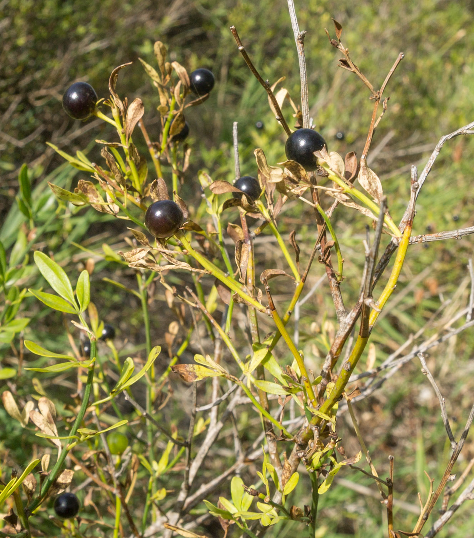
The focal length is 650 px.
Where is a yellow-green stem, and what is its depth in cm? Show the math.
Position in the image: (220, 275)
Opposite edges: (179, 239), (264, 312)
Size in the image = sqrt((264 - 179)^2 + (312 - 239)^2) = 112 px
True size ≈ 2.4 cm
Depth = focal length * true size / size in the image = 650 * 2.4 / 112 = 13.9 cm
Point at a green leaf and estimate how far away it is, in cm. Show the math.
Position in the image: (63, 366)
Opposite edges: (25, 369), (93, 361)
Size in the image = sqrt((93 - 25)^2 + (369 - 361)^2) = 68 px
True size ≈ 1.4 cm
Depth = focal length * true size / size in the image = 650 * 1.4 / 68 = 13.4 cm
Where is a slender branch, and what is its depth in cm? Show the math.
Position in the image: (262, 82)
Opposite edges: (230, 27), (291, 133)
Size in the image = sqrt((291 - 230)^2 + (133 - 27)^2) = 122 px
True size ≈ 2.6 cm
Depth = focal length * true size / size in the image = 650 * 2.6 / 122 = 13.9 cm
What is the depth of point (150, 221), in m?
0.13
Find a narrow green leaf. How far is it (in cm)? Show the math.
Position in the image: (54, 276)
Opposite edges: (36, 251), (75, 302)
Size in the image = sqrt((75 - 36)^2 + (302 - 251)^2) = 64 px
True size ≈ 1.4 cm
Depth = focal length * true size / size in the image = 650 * 1.4 / 64 = 14.2 cm
